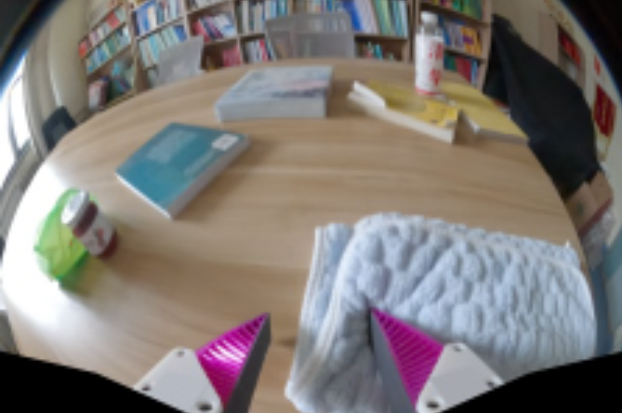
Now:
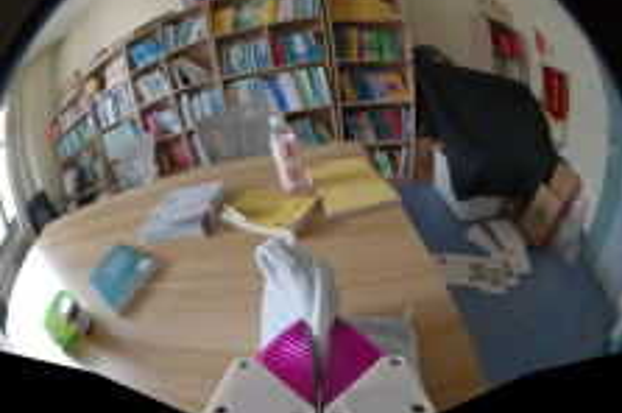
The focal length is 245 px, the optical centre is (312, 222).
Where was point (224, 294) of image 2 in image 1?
[384, 189]
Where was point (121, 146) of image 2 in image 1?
[161, 51]
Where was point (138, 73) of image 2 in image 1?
out of view
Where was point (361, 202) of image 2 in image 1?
[499, 128]
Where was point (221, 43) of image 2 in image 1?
out of view
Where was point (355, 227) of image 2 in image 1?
[501, 150]
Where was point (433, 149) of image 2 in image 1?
hidden
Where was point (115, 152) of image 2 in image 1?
[153, 57]
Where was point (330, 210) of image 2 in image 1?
[478, 125]
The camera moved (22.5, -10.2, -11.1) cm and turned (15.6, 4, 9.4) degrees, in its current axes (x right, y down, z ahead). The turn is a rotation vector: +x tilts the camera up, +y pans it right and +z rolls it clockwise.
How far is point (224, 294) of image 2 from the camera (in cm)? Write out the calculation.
Same point in image 1: (384, 189)
Lens distortion: too large to triangulate
Depth ≈ 40.8 cm
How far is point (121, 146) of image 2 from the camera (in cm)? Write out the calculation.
Same point in image 1: (161, 51)
Lens distortion: too large to triangulate
Depth ≈ 162.5 cm
